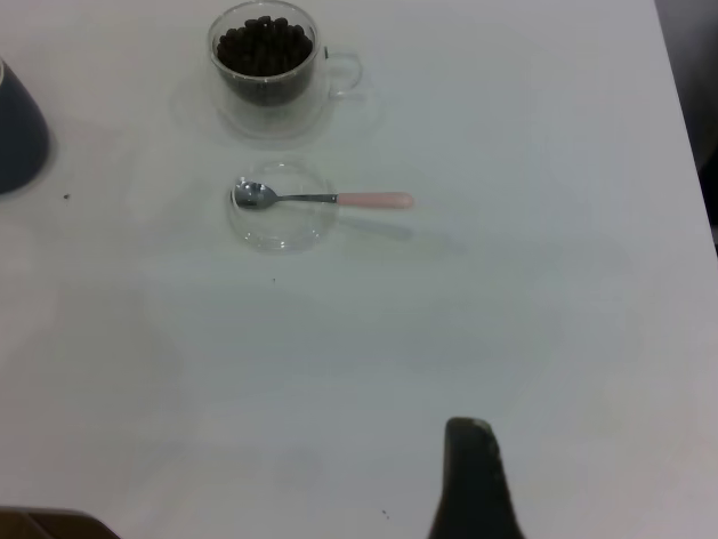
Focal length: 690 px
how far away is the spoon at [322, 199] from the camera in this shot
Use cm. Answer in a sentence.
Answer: The depth at the spoon at [322, 199] is 55.2 cm.
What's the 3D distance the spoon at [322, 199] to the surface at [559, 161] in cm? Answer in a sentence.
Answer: Going straight from the spoon at [322, 199] to the surface at [559, 161] covers 19.7 cm.
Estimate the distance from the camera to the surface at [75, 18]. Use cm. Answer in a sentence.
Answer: The surface at [75, 18] lies at roughly 64.1 cm from the camera.
